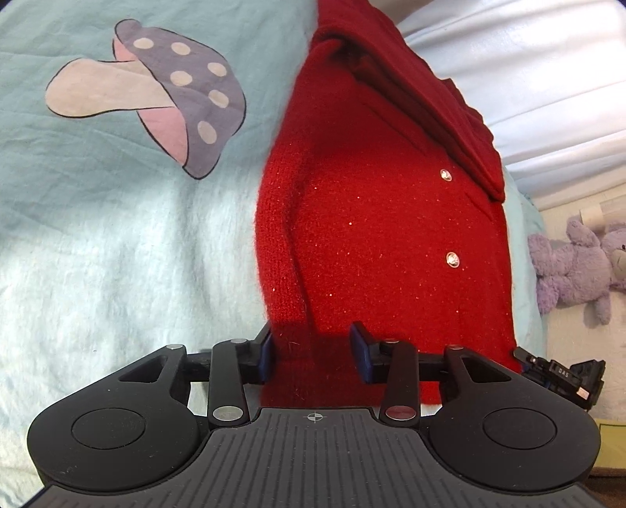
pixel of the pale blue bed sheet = [117, 254]
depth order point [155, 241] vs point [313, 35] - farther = Point [313, 35]
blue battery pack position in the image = Not visible
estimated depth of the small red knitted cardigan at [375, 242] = 22.7 centimeters
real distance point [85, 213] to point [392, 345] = 15.0 centimeters
